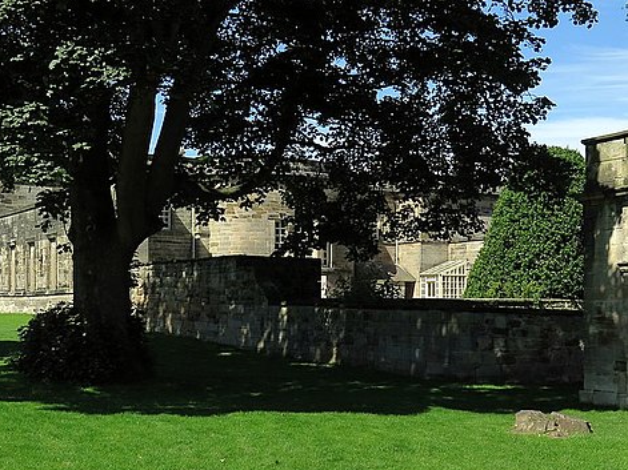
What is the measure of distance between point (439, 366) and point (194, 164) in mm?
6619

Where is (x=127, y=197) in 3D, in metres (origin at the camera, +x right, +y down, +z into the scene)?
(-3.13, -0.63, 18.05)

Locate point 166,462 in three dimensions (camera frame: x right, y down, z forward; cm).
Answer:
(-162, 250, 1193)

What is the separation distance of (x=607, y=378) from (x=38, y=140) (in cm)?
934

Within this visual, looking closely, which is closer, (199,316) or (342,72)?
(342,72)

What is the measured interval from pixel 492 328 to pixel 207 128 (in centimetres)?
693

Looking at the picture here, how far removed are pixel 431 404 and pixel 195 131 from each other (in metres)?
7.68

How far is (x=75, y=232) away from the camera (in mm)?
18800

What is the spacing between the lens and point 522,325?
20977 mm

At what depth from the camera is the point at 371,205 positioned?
2254cm

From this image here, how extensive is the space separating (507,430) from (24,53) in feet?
26.8

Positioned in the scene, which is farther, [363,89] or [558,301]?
[558,301]

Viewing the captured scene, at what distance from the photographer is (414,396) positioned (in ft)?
60.5

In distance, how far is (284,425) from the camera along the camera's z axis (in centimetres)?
1436

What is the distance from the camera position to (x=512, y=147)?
766 inches

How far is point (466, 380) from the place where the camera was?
829 inches

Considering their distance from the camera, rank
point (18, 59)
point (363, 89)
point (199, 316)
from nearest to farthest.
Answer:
point (18, 59), point (363, 89), point (199, 316)

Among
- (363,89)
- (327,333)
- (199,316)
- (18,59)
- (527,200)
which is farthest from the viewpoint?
(527,200)

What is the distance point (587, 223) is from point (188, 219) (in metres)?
30.3

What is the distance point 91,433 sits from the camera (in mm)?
13443

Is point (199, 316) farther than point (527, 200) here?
No

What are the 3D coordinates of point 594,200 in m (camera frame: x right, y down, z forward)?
(4.58, -0.56, 17.11)

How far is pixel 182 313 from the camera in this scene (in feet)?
103
